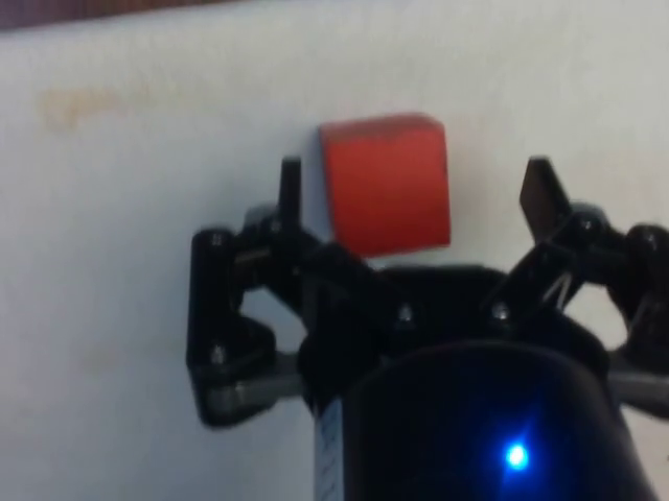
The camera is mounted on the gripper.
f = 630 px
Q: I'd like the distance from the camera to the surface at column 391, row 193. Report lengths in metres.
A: Estimated at 0.253 m.
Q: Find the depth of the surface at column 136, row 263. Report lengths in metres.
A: I'd estimate 0.305 m.
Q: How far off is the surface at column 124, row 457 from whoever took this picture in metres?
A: Depth: 0.339 m.
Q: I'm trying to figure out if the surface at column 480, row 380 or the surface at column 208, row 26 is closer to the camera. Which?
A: The surface at column 480, row 380 is in front.
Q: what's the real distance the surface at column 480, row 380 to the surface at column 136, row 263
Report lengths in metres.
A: ~0.225 m
